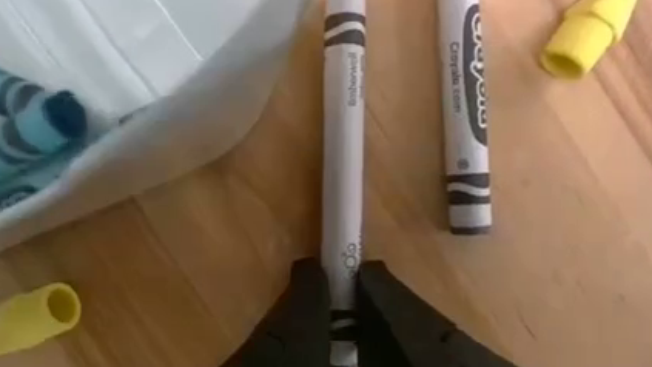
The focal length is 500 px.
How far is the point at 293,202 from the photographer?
98 mm

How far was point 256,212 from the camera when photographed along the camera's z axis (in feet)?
0.320

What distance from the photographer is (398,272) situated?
0.101m

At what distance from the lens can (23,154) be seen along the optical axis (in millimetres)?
85

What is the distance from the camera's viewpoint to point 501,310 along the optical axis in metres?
0.103

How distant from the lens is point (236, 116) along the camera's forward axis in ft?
0.313

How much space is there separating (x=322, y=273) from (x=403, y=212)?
20 mm

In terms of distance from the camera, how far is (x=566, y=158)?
0.104 metres

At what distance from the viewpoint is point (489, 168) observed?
102mm

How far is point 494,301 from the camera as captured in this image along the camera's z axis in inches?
4.05

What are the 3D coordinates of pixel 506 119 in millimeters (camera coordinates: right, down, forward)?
(36, -13, 102)

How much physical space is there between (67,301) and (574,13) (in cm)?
11.4

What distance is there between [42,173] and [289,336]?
5.5 centimetres

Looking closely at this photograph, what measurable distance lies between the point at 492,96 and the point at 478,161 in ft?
0.046

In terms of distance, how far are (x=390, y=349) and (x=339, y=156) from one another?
0.036 m

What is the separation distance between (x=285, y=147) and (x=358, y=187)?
16 millimetres

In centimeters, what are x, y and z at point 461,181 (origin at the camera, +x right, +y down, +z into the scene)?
(2.6, 0.0, 9.9)

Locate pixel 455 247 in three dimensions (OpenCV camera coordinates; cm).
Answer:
(2.6, 1.3, 10.2)
